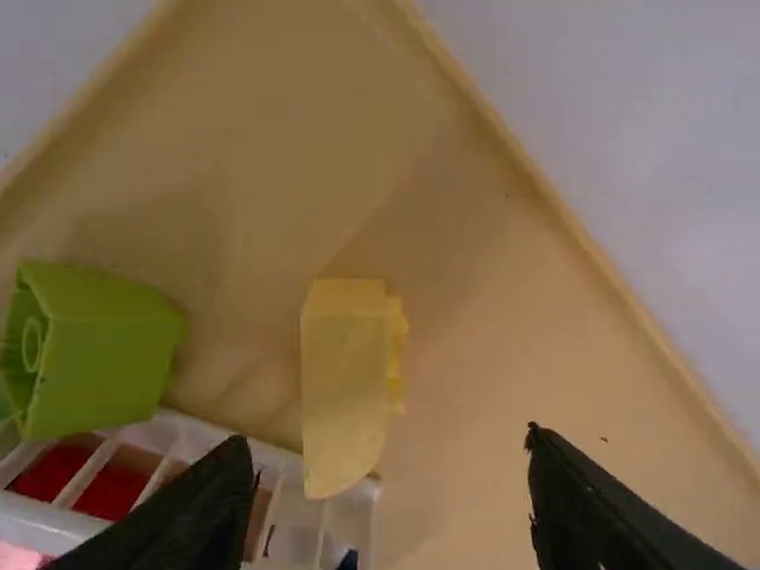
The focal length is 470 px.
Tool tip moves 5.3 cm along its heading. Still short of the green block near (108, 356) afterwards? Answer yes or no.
no
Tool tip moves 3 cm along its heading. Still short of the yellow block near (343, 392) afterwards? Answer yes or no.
no
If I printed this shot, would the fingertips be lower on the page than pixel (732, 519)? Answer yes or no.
no
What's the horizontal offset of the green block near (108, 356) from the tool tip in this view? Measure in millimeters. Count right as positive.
-68
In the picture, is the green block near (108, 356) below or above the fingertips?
above
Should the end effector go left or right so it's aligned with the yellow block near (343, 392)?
left
